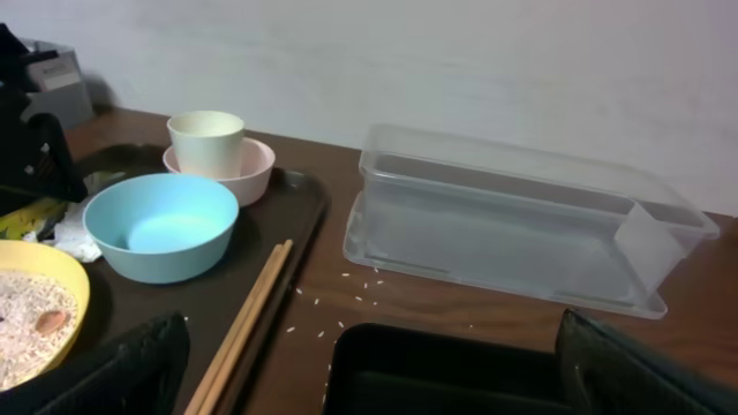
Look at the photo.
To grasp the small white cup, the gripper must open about 64 mm.
